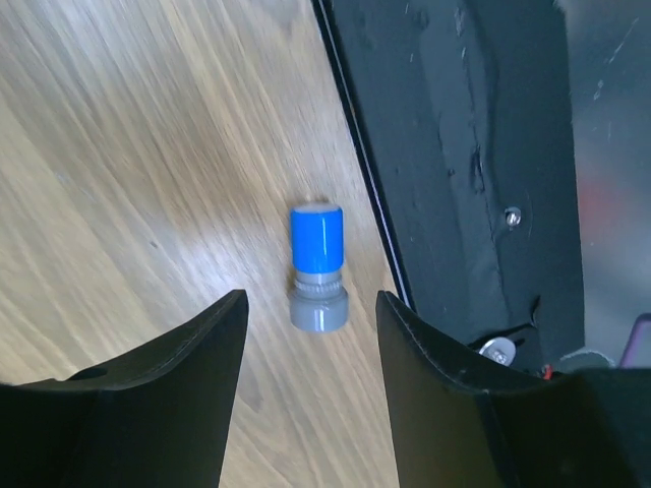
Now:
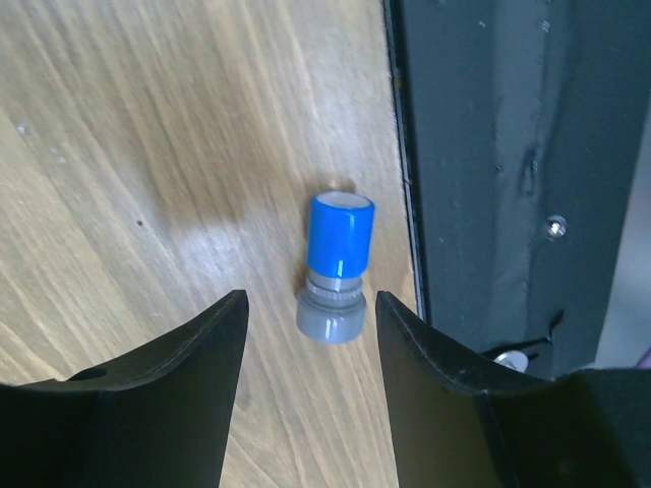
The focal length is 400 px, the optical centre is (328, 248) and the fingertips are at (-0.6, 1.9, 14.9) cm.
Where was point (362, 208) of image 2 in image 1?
[332, 212]
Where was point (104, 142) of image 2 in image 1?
[122, 182]
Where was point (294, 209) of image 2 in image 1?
[279, 222]
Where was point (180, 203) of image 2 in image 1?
[185, 225]
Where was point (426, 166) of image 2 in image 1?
[386, 175]
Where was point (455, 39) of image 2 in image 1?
[391, 71]
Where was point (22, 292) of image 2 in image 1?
[63, 310]
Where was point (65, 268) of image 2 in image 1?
[97, 288]
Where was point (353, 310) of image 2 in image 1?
[336, 300]
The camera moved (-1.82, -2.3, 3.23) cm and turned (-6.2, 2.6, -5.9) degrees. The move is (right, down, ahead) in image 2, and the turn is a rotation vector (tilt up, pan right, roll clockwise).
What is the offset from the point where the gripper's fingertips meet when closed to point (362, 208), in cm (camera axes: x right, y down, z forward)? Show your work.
In image 1: (332, 212)
Lens distortion: small
Corrected for the turn = (332, 212) rotated by (6.2, -2.6, 5.9) degrees = (320, 167)
Shift in x = 320 - 362 = -42 px
Pixels from centre = 320 - 328 = -8 px
Depth = (focal length × move right - pixels from centre × move ahead) / shift = (400 × (-1.82) - (-8) × 3.23) / (-42) = (-728 - (-25.84)) / (-42) = -702.16 / (-42) = 16.7 cm
Right of the camera = (x - centre x) × depth / focal length = (362 - 328) × 16.7 / 400 = 1.4 cm
Down from the camera = (y - centre y) × depth / focal length = (208 - 248) × 16.7 / 400 = -1.7 cm
From the fingertips = (right, down, depth) - fingertips = (1.4, -1.7, 16.7) - (-0.6, 1.9, 14.9) = (2.0, -3.6, 1.8) cm
If I closed now, would that point be between the fingertips? no
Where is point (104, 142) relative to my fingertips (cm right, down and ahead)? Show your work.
In image 1: (122, 182)
Lens distortion: small
Corrected for the turn = (122, 182) rotated by (6.2, -2.6, 5.9) degrees = (103, 111)
Shift in y = 111 - 142 = -31 px
Pixels from centre = 111 - 248 = -137 px
Depth = (focal length × move down - pixels from centre × move ahead) / shift = (400 × (-2.3) - (-137) × 3.23) / (-31) = (-920 - (-442.51)) / (-31) = -477.49 / (-31) = 15.4 cm
Right of the camera = (x - centre x) × depth / focal length = (104 - 328) × 15.4 / 400 = -8.6 cm
Down from the camera = (y - centre y) × depth / focal length = (142 - 248) × 15.4 / 400 = -4.1 cm
From the fingertips = (right, down, depth) - fingertips = (-8.6, -4.1, 15.4) - (-0.6, 1.9, 14.9) = (-8.0, -6.0, 0.5) cm
If I closed now, would that point be between the fingertips? no
